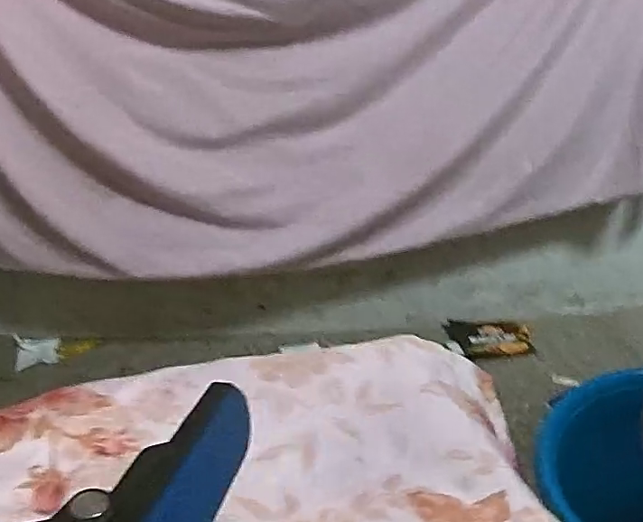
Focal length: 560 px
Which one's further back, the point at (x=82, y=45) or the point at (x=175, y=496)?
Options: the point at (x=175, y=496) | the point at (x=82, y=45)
the point at (x=82, y=45)
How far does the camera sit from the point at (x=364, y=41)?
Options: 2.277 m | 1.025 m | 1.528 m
1.025 m
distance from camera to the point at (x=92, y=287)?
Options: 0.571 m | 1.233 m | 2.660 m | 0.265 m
1.233 m
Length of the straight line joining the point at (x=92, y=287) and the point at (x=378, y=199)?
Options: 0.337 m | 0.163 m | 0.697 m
0.697 m
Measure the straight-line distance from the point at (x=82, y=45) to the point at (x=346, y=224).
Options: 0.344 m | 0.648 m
0.648 m
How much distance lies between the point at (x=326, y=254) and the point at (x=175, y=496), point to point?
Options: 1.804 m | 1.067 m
1.067 m
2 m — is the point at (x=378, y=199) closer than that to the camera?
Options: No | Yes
Yes
